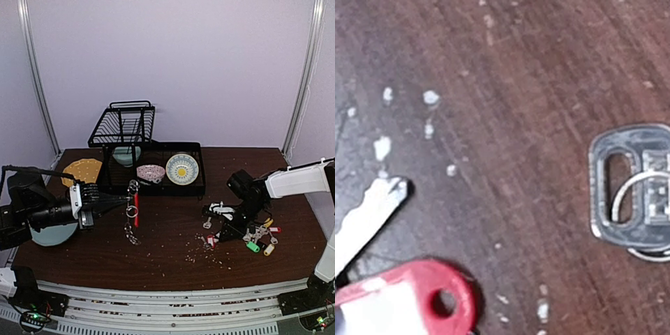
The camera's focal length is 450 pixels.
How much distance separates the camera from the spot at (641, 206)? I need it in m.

0.087 m

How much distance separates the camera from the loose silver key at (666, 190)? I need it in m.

0.087 m

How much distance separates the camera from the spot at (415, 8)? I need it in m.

0.097 m

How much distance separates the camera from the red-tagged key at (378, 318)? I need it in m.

0.091 m

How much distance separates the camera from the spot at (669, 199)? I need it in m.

0.087 m

